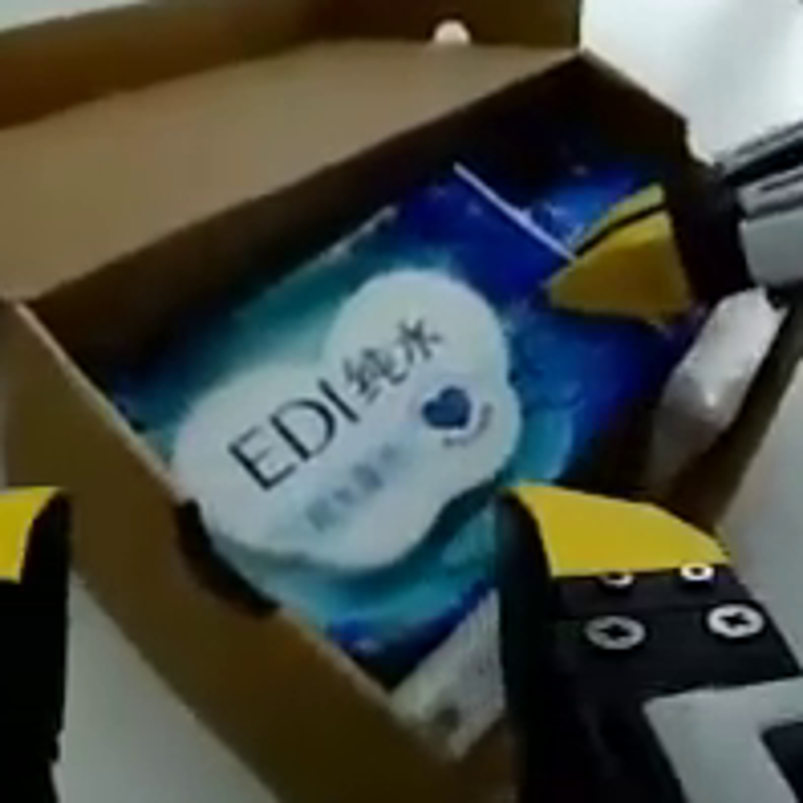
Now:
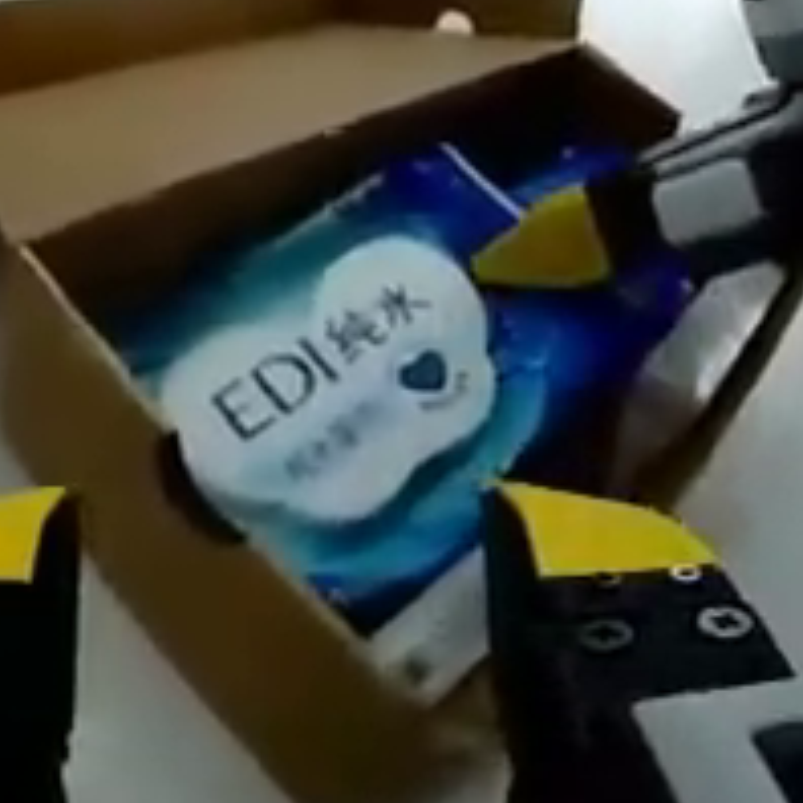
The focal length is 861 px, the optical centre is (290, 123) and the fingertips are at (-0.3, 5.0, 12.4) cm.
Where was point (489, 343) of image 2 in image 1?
[512, 374]
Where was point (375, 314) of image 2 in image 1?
[392, 350]
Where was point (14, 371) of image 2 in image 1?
[15, 429]
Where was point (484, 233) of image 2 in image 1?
[526, 265]
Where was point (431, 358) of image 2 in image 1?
[454, 394]
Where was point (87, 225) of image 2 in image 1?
[87, 279]
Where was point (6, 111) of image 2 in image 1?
out of view
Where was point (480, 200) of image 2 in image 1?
[502, 226]
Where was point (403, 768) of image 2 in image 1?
out of view
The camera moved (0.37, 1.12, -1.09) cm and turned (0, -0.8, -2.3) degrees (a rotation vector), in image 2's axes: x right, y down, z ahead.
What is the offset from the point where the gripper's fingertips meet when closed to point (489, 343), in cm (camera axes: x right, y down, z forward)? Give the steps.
Same point in image 1: (512, 374)
Lens distortion: too large to triangulate
Depth by eye ≈ 24.7 cm
Right of the camera ≈ 6.0 cm
Down from the camera ≈ 6.6 cm
From the fingertips = (right, down, depth) - fingertips = (6.0, 6.6, 24.7) - (-0.3, 5.0, 12.4) = (6.3, 1.6, 12.3) cm
Is that point where the fingertips would close? no
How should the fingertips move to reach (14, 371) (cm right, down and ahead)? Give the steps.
Same point in image 1: (15, 429)
Lens distortion: too large to triangulate
Depth by eye ≈ 22.0 cm
Right of the camera ≈ -7.6 cm
Down from the camera ≈ 6.8 cm
From the fingertips = (right, down, depth) - fingertips = (-7.6, 6.8, 22.0) - (-0.3, 5.0, 12.4) = (-7.3, 1.8, 9.6) cm
Is that point where the fingertips would close? no
